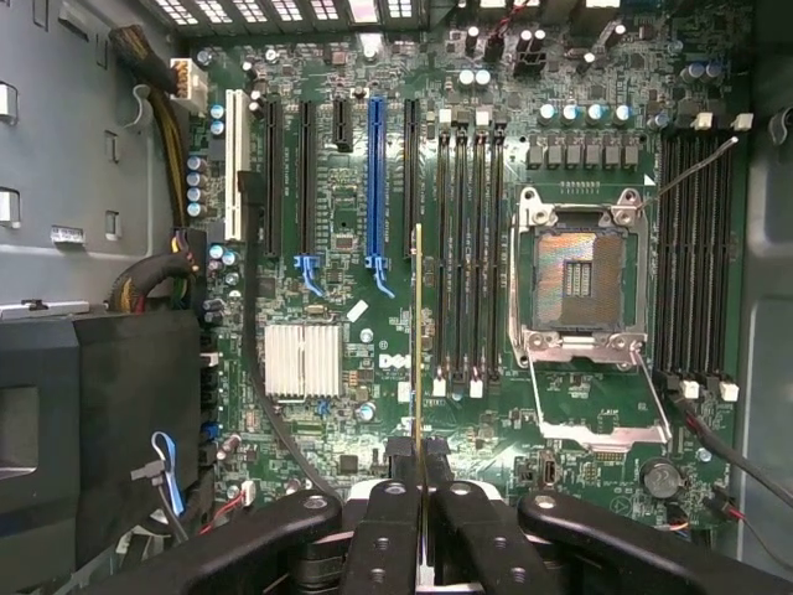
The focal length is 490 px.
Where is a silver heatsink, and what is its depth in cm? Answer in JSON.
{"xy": [301, 352], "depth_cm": 28.7}
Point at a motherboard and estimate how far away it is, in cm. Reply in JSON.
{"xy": [486, 275], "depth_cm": 28.1}
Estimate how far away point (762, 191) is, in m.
0.264
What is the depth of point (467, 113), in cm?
26.4
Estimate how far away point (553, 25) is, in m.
0.273
